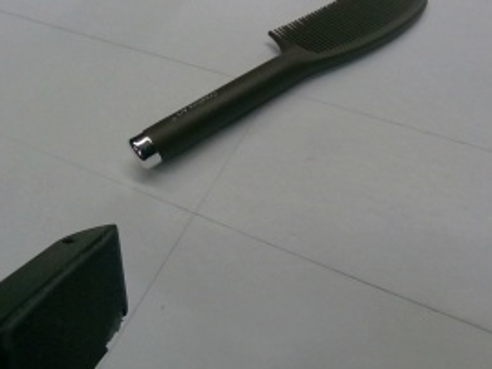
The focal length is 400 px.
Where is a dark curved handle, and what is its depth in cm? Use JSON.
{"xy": [167, 139], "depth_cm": 20.4}
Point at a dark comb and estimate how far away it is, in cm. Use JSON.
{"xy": [353, 24], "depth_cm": 24.8}
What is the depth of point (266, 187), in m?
0.208
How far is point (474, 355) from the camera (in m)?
0.164
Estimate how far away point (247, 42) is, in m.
0.259
